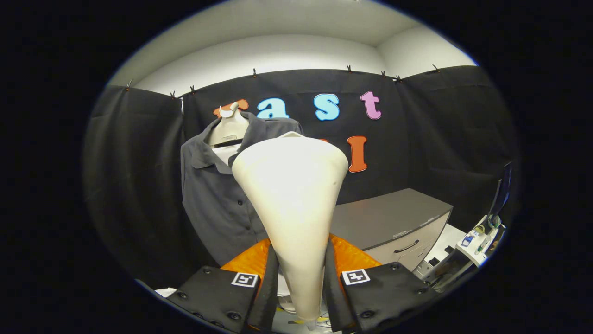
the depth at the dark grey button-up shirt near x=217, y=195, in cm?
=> 43.4
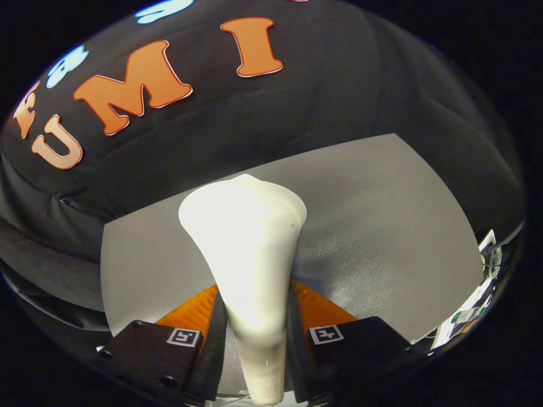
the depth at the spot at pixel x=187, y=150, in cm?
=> 71.3
